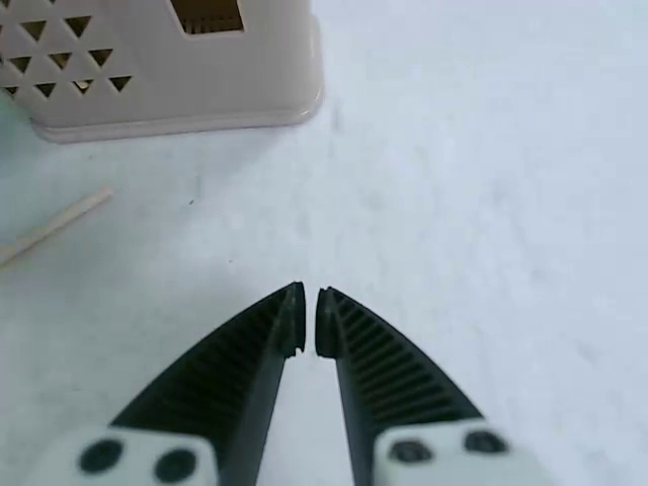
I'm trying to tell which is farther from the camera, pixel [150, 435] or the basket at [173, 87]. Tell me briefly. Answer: the basket at [173, 87]
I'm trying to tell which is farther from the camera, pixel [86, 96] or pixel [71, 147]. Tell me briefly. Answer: pixel [71, 147]
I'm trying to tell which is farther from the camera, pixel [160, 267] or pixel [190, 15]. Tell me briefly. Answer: pixel [160, 267]
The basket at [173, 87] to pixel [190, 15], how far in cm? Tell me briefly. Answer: Around 3.5 cm.
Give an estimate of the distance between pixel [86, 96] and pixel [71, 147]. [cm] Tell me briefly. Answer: Estimated: 4.0 cm.
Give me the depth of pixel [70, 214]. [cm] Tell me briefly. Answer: About 20.5 cm.
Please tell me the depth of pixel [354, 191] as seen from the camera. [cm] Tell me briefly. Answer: 20.5 cm, roughly.
